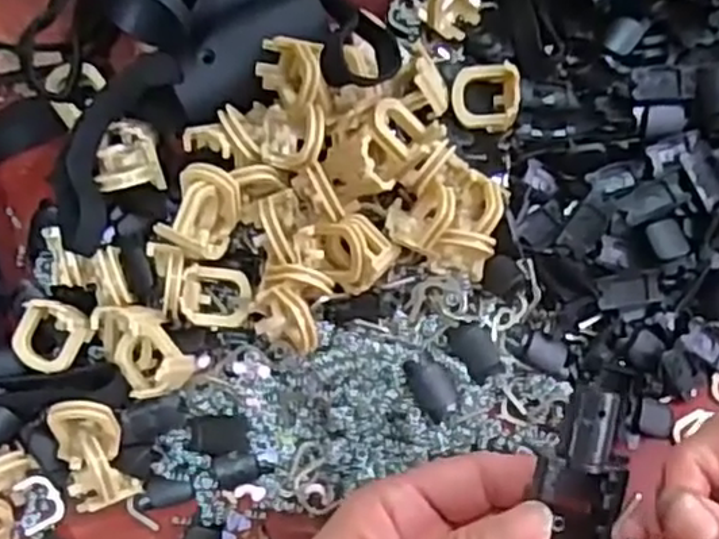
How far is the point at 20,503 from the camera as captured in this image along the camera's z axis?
28.8 cm

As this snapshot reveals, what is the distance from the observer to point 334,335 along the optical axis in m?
0.288

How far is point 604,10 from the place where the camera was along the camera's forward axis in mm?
325

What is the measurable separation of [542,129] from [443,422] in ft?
0.391

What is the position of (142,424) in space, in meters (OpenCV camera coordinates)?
(-0.078, 0.057, 0.289)

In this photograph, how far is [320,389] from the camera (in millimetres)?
286

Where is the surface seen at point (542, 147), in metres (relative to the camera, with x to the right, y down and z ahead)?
(0.071, -0.044, 0.315)

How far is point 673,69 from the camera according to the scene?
313mm

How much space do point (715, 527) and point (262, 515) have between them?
15.7cm

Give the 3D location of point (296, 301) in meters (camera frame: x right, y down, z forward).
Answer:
(-0.021, 0.012, 0.276)

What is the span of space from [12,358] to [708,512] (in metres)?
0.236

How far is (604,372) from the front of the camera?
0.292 meters

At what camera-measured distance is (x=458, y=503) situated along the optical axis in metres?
0.237

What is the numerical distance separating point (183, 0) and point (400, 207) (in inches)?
3.87

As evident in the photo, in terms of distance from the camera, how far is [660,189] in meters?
0.302

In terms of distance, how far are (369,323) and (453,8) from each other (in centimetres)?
12.9

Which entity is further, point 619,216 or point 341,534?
point 619,216

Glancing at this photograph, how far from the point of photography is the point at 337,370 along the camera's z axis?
286 mm

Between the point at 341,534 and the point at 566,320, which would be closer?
the point at 341,534

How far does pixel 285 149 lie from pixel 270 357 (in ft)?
0.244
